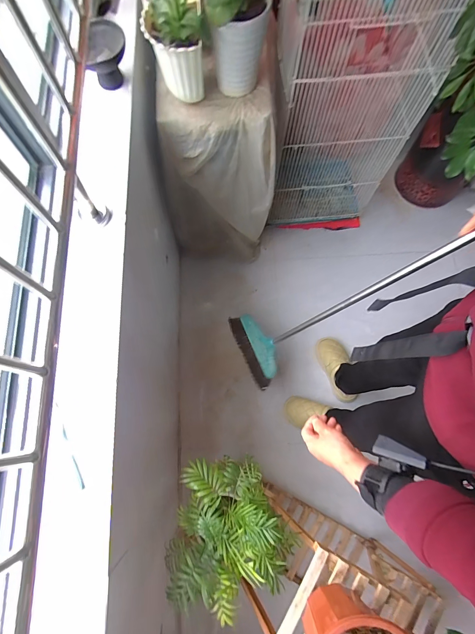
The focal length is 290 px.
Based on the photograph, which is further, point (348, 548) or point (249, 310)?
point (249, 310)

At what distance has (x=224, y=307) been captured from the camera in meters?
1.35

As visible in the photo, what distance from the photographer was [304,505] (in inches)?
40.85

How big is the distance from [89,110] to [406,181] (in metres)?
1.39

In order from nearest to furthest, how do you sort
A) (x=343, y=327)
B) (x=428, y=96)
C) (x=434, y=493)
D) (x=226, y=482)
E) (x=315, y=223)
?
(x=434, y=493)
(x=226, y=482)
(x=428, y=96)
(x=343, y=327)
(x=315, y=223)

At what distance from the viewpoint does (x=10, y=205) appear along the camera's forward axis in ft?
1.43

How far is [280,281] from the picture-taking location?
1.43 m

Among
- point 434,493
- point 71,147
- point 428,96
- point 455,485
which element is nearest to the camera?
point 434,493

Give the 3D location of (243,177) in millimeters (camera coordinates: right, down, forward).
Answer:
(18, -441, 1057)

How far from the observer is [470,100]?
3.267ft

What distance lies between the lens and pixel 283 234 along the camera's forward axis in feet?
4.90

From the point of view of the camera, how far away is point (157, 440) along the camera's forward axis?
1048mm

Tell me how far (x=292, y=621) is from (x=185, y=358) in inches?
34.77

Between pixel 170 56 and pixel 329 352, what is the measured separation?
1009 millimetres

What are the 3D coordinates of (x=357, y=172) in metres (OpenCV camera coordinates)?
(0.466, -0.535, 1.256)

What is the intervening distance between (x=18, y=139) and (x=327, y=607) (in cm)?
106.5

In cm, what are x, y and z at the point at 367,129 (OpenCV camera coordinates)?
(42.9, -59.7, 109.2)

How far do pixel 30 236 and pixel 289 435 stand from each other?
1059 mm

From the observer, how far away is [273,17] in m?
1.04

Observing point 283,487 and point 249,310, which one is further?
point 249,310

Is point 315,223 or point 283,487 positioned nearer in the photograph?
point 283,487

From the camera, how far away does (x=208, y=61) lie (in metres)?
0.94

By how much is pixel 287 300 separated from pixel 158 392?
73.3 cm
